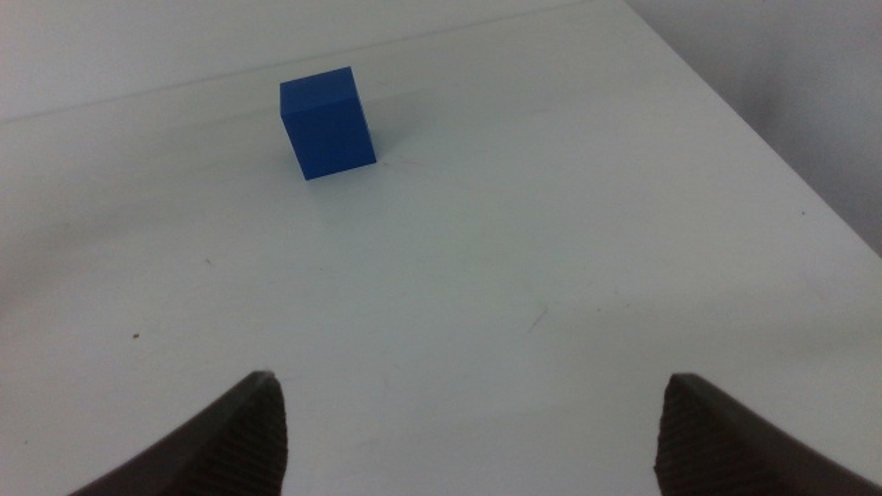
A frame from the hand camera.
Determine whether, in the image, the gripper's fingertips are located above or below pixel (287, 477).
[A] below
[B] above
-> [B]
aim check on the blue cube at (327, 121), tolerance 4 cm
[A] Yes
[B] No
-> [B]
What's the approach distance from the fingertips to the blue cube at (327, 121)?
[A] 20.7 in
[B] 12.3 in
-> [B]
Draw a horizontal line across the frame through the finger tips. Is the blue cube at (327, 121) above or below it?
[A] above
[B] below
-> [A]
